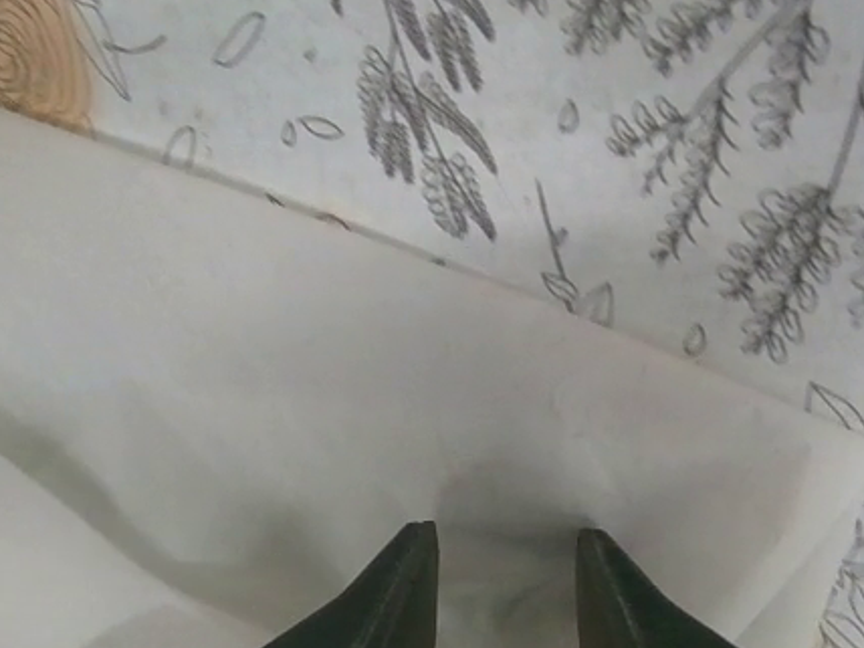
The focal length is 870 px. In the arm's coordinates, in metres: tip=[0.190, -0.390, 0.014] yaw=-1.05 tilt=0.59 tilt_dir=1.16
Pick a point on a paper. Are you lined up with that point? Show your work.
Paper: at (267, 392)
Where the gripper would land: (526, 524)
Error right in the picture ≈ -0.054 m
Error up in the picture ≈ 0.017 m
Picture right, in the arm's axes = (cos(yaw), sin(yaw)) = (cos(-1.05), sin(-1.05)) = (0.498, -0.867)
Picture up, in the arm's axes = (-sin(yaw), cos(yaw)) = (0.867, 0.498)
Move = error right · picture right + error up · picture up = -0.054 · (0.498, -0.867) + 0.017 · (0.867, 0.498) = (-0.012, 0.055) m
Goal = tip + move = (0.190, -0.390) + (-0.012, 0.055) = (0.178, -0.335) m
Distance to move = √((-0.012)² + 0.055²) = 0.056 m
Lined up (within 0.02 m)? 0.056 ≥ 0.02, so no
